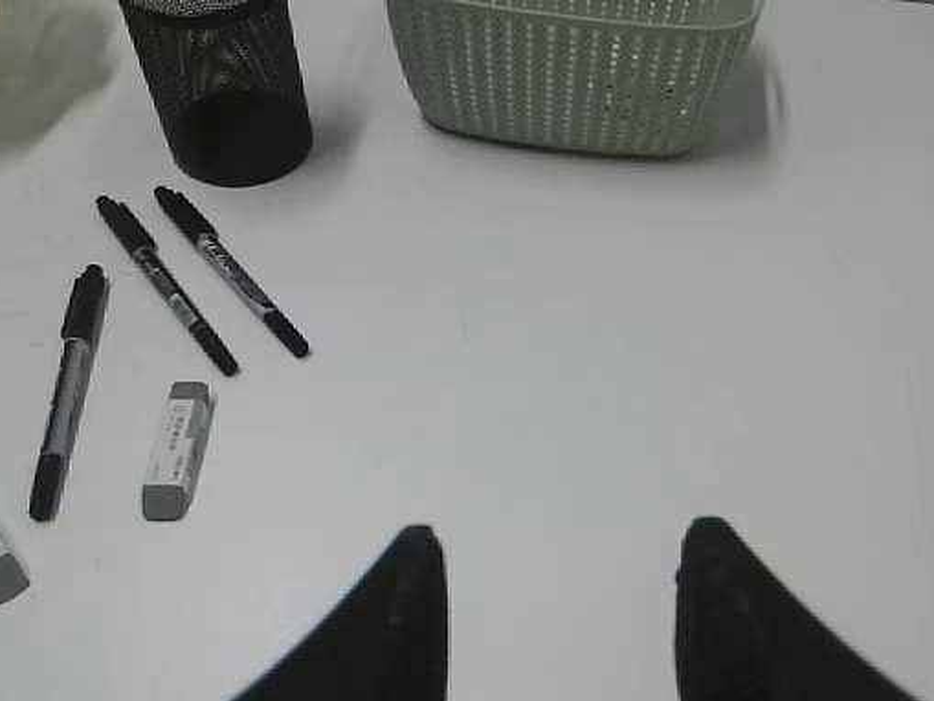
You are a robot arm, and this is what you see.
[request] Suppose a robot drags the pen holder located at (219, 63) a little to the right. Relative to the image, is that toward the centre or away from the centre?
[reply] toward the centre
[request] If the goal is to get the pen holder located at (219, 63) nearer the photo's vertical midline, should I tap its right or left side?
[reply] left
